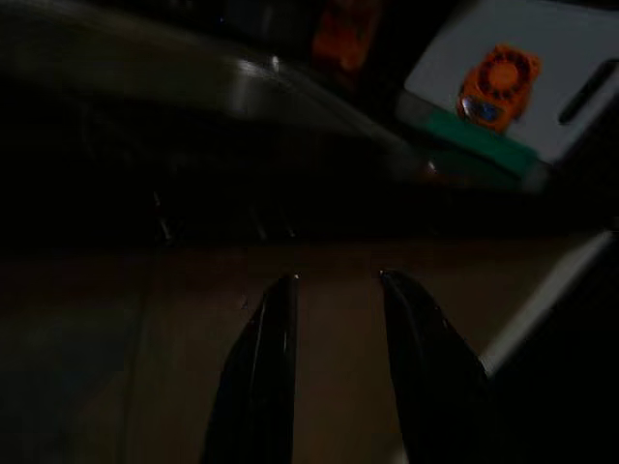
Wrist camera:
Report the depth value at the spot at pixel [560, 127]. I need it in centimeters.
=> roughly 50.9 centimeters
Which one is more in the foreground, the spot at pixel [566, 114] or the spot at pixel [250, 399]?
=> the spot at pixel [250, 399]
Give the depth of the spot at pixel [489, 116] relative to the camera. I need it in centimeters.
=> roughly 53.3 centimeters
Is the spot at pixel [604, 88] nearer than 20 centimeters to the camera or not? Yes or no?
=> no
